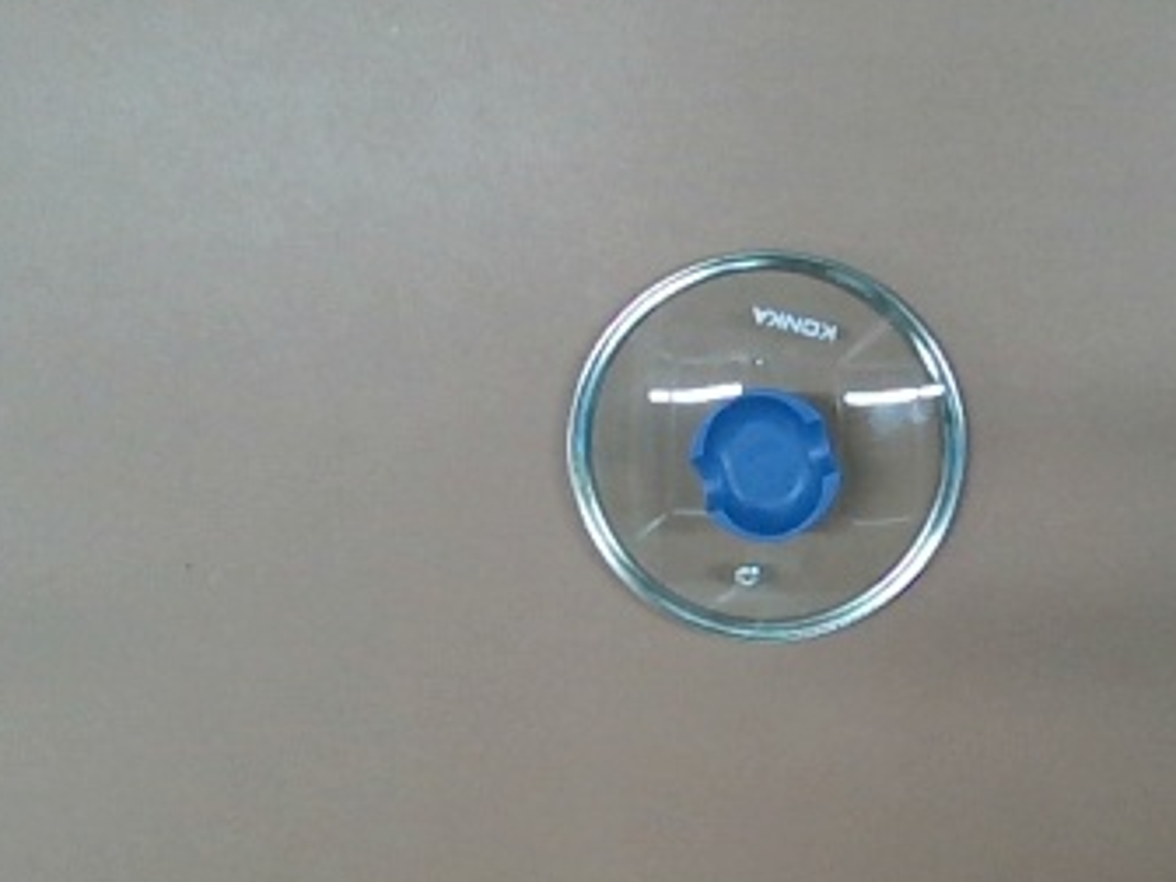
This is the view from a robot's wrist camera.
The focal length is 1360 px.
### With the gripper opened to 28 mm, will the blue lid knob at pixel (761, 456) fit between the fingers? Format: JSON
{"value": false}

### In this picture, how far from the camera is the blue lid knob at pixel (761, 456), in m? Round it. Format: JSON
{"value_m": 0.55}

